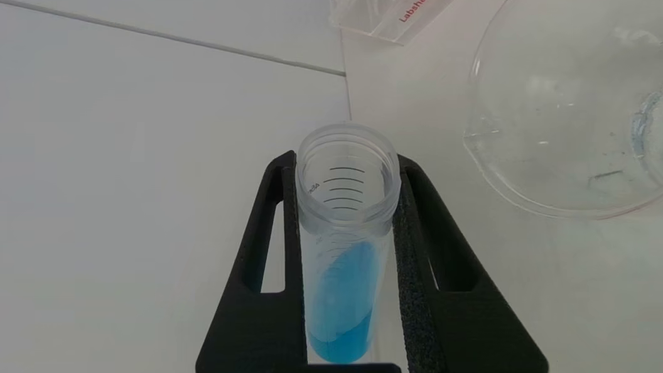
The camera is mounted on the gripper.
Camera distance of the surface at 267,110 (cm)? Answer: 37.8 cm
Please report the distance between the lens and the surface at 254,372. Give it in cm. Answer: 6.5 cm
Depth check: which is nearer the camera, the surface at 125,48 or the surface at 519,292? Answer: the surface at 519,292
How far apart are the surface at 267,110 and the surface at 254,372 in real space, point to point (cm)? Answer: 33.2 cm
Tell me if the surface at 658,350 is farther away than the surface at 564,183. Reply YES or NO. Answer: NO
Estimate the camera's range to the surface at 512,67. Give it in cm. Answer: 27.3 cm
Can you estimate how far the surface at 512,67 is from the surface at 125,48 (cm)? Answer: 29.8 cm
